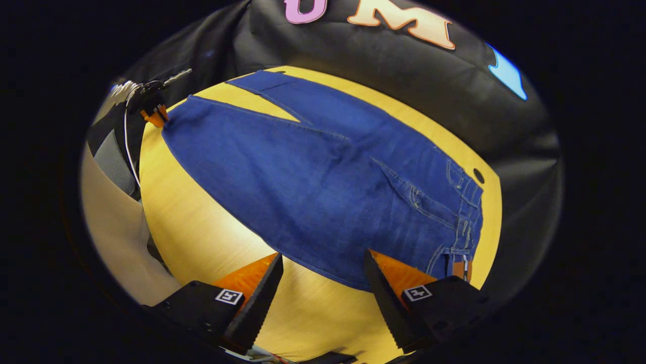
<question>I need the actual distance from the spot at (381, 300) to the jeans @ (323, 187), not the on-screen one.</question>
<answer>17.8 centimeters</answer>
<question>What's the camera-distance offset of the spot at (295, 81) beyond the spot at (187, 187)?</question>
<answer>21.3 centimeters</answer>
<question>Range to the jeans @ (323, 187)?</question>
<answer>23.0 centimeters</answer>
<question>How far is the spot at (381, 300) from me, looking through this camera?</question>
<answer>8.1 centimeters</answer>
